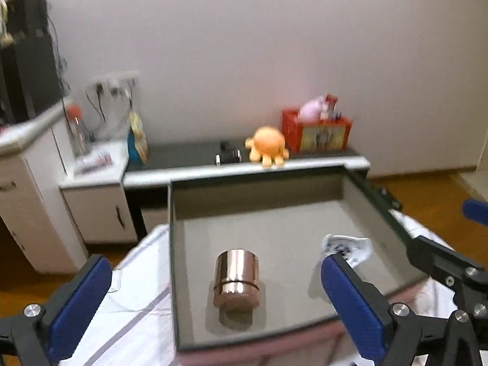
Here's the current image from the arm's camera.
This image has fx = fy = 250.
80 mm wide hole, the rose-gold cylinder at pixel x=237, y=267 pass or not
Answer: yes
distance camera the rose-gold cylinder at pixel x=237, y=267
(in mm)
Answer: Approximately 215 mm.
